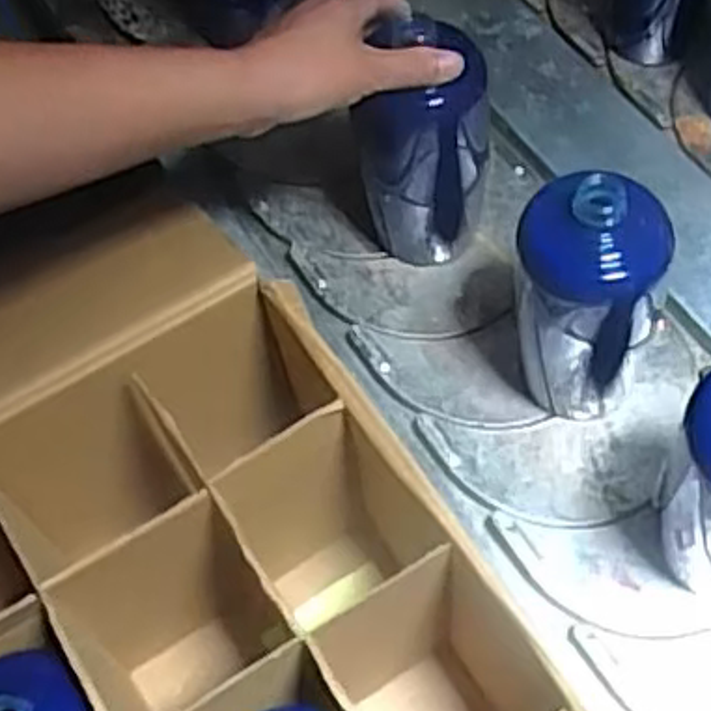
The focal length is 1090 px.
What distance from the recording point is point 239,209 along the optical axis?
2.475 feet

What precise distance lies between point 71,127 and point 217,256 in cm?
17.5

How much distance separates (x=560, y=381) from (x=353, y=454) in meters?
0.144

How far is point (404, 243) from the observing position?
2.425 feet

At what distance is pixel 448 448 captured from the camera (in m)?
0.663

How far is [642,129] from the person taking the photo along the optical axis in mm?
766

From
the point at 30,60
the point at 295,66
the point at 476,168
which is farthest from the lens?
the point at 476,168

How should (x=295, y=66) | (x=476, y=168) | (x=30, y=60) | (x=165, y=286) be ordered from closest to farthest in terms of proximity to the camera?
(x=30, y=60) < (x=295, y=66) < (x=165, y=286) < (x=476, y=168)

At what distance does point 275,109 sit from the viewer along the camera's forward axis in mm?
544

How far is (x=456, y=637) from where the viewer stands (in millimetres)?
684

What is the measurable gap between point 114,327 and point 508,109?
329 millimetres

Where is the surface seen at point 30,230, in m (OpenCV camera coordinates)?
(-0.222, -0.087, 0.764)

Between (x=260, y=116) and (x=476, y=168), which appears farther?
(x=476, y=168)

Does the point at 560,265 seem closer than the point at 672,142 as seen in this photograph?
Yes

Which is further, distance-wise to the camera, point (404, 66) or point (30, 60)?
point (404, 66)

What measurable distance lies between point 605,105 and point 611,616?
1.203 ft

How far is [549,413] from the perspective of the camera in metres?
0.678

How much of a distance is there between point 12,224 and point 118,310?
206 millimetres

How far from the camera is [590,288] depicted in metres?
0.544

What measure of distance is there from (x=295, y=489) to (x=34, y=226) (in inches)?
10.02

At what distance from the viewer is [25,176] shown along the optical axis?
464mm

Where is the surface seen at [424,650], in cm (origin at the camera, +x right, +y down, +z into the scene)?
(4.4, 18.0, 69.8)

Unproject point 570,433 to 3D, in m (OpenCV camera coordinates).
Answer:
(0.133, 0.048, 0.675)
